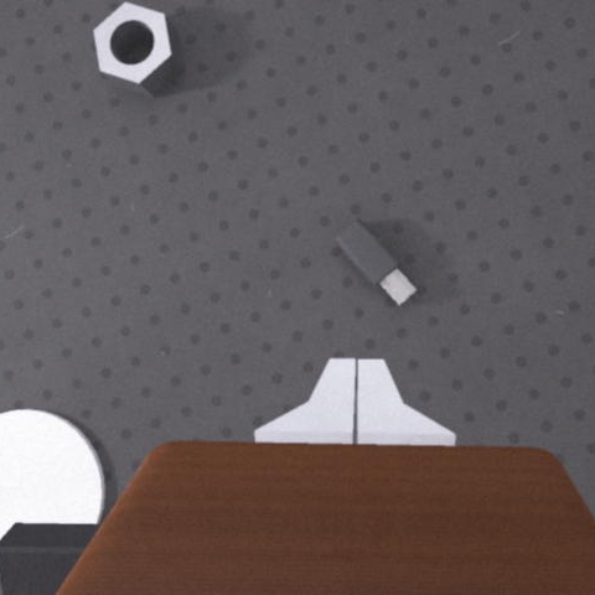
The distance from the fingertips to the coaster @ <27, 477> is 261 millimetres.
The arm's lateral step to align the jaws with the plug @ <374, 260> is 8 millimetres to the right.
The gripper is lined up with the nut @ <127, 37> once it moves 126 millimetres to the left and 108 millimetres up.
Measured at the fingertips, my distance to point <128, 217> is 235 millimetres.
